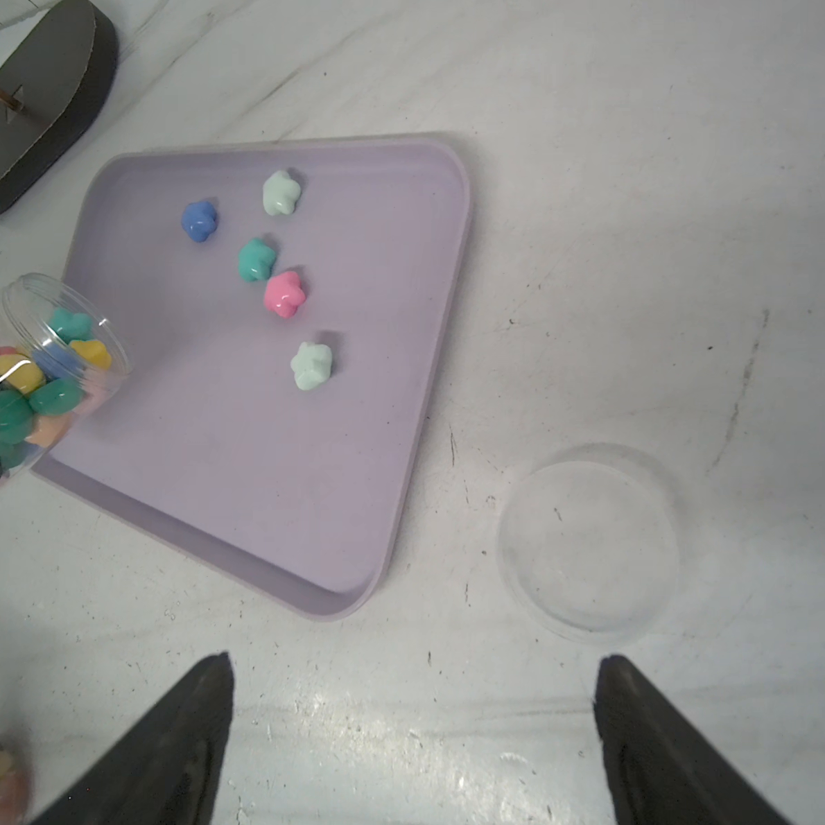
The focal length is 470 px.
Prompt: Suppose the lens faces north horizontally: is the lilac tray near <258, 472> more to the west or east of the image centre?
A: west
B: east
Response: A: west

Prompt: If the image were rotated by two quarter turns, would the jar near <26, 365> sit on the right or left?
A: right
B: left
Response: A: right

